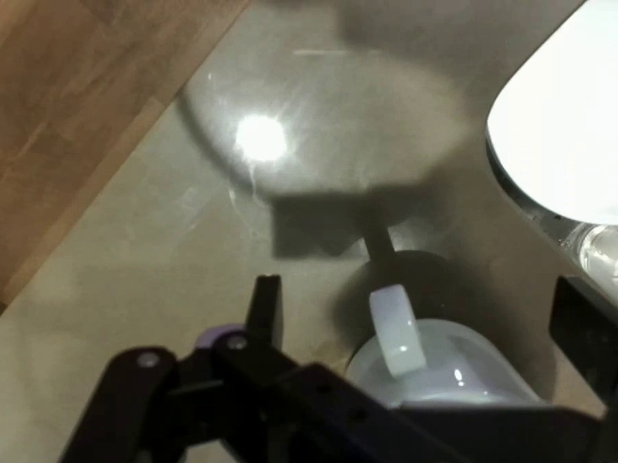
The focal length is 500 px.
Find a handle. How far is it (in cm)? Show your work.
Pixel: (396, 330)
Endpoints: (375, 337), (416, 324)
Span in the image = √((416 − 375)² + (337 − 324)²) = 43 px
Actual span ≈ 1.5 cm
Distance from the camera = focal length × actual span / span in the image = 500 × 1.5 / 43 = 17.4 cm
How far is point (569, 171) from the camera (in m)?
0.330
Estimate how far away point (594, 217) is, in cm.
31.8
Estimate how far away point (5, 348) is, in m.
0.242
